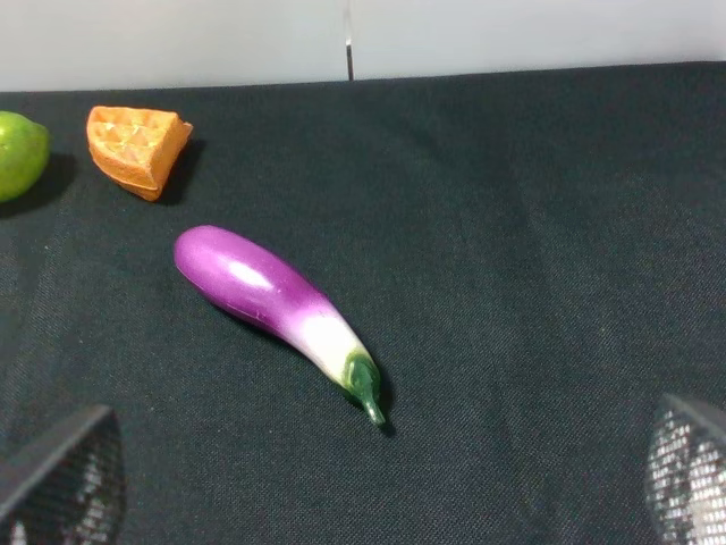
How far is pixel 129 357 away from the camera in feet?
1.49

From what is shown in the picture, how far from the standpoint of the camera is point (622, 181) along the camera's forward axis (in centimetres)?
55.0

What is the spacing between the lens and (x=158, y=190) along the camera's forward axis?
54.5cm

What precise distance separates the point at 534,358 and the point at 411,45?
338 mm

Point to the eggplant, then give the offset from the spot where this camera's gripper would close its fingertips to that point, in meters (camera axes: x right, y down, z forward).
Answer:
(273, 298), offset (-0.059, -0.015, 0.309)

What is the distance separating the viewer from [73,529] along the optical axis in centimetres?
10.0

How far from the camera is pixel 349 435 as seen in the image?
412 mm

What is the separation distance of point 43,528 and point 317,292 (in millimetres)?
352

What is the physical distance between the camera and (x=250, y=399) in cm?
43.0

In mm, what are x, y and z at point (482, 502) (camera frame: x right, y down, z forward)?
(65, 126, 384)

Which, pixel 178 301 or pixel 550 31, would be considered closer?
pixel 178 301

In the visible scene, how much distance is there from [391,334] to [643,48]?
1.330 feet

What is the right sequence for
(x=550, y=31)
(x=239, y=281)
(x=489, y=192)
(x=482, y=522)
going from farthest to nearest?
(x=550, y=31) > (x=489, y=192) > (x=239, y=281) > (x=482, y=522)

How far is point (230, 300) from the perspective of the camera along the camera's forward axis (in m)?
0.44

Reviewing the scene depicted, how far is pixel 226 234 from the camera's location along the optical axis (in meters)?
0.47

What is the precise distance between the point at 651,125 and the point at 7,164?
52.1cm

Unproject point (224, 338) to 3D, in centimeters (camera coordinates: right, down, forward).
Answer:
(-9.4, 4.4, 46.1)

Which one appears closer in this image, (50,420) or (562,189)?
(50,420)
